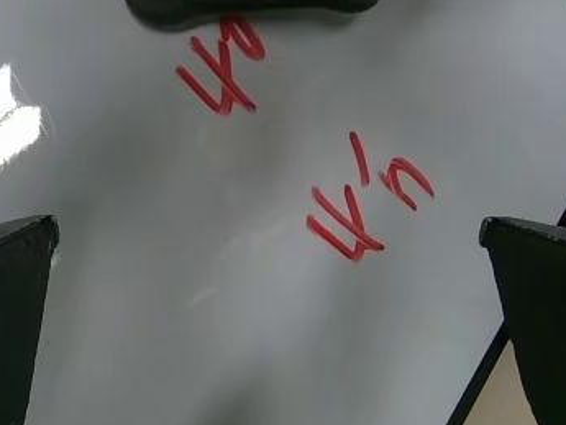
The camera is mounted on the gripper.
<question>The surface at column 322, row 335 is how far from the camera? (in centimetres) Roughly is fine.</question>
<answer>16 centimetres</answer>
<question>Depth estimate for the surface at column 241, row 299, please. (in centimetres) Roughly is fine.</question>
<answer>15 centimetres</answer>
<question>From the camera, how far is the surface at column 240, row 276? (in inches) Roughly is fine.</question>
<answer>6 inches</answer>
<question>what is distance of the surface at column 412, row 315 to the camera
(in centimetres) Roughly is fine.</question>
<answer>17 centimetres</answer>
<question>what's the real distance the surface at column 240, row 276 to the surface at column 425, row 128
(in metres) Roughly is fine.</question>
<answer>0.07 metres</answer>
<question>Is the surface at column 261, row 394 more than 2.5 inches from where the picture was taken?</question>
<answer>yes</answer>
